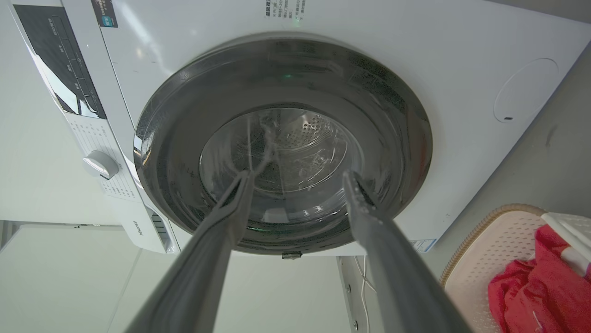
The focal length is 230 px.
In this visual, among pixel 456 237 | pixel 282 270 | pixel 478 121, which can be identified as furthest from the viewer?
pixel 282 270

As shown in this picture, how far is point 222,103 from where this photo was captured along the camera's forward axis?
29.7 centimetres

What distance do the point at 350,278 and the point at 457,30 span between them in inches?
52.40

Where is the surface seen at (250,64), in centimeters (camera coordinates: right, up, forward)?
(-4.9, 11.5, 26.1)

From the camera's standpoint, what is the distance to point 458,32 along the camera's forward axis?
31.3 centimetres

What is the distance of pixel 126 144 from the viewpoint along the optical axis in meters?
0.410

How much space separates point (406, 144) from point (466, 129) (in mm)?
157

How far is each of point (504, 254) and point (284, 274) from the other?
1164 millimetres

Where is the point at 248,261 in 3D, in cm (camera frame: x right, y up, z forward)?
(-27.4, -58.7, 137.3)

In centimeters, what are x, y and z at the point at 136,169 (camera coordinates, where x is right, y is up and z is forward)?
(-24.9, -0.8, 35.9)

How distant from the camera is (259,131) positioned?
413 millimetres

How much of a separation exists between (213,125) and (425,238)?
24.65 inches

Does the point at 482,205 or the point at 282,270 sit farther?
the point at 282,270

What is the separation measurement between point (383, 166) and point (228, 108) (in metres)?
0.273

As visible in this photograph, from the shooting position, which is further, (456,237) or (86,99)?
(456,237)

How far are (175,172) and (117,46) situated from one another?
0.626 feet

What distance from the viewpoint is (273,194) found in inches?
20.63

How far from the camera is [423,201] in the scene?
52.5 cm

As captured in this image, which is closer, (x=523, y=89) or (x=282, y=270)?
(x=523, y=89)

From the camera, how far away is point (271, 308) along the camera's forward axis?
4.013 ft

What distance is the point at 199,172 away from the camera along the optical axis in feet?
1.301

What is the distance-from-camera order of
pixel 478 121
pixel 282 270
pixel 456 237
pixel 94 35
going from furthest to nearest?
pixel 282 270
pixel 456 237
pixel 478 121
pixel 94 35

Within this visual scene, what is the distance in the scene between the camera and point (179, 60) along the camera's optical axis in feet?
0.987
